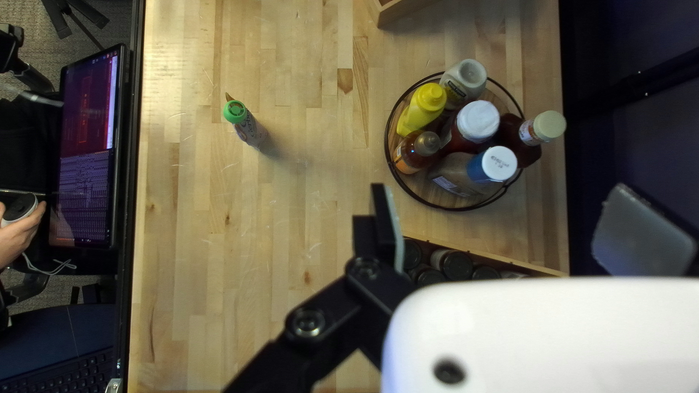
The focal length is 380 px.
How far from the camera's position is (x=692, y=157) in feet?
2.061

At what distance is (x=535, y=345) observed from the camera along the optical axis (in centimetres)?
7.3

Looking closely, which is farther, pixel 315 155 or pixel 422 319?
pixel 315 155

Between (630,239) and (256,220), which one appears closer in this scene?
(630,239)

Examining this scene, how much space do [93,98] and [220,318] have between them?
47.0 centimetres

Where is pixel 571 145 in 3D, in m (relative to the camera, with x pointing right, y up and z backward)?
(0.537, 0.105, -0.893)

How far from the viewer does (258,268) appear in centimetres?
66.9

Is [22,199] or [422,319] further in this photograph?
[22,199]

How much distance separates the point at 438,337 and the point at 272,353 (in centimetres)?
4.3

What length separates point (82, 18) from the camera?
1.559 m

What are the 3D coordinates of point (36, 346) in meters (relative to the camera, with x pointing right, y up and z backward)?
(-0.679, -0.347, -0.849)

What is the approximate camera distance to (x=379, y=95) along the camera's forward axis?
695 mm

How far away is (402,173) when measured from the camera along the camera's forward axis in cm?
66.5

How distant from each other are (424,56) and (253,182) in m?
0.387

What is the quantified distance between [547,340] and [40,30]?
82.87 inches

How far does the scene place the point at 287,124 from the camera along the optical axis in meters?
0.689

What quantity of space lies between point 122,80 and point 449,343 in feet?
2.492

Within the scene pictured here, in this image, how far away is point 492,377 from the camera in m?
0.069

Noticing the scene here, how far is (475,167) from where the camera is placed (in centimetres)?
48.1

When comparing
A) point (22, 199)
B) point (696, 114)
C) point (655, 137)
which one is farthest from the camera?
point (22, 199)

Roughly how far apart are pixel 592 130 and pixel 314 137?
63.2 cm

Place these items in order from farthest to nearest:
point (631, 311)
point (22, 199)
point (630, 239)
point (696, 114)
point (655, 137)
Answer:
point (22, 199), point (655, 137), point (696, 114), point (630, 239), point (631, 311)

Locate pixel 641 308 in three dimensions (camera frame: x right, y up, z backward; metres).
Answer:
(0.064, -0.025, -0.082)
